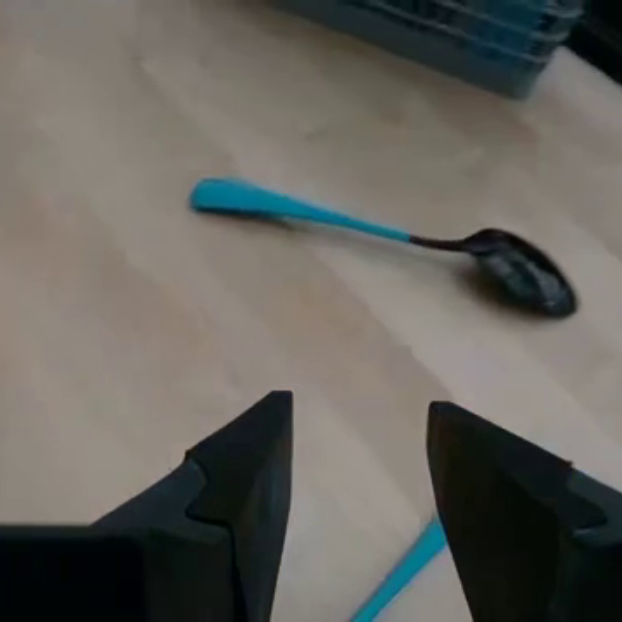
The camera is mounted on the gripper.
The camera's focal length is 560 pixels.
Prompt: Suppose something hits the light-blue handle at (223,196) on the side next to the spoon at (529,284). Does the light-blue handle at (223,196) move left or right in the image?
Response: left

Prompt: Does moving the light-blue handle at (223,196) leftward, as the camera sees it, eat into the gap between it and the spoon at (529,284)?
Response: no

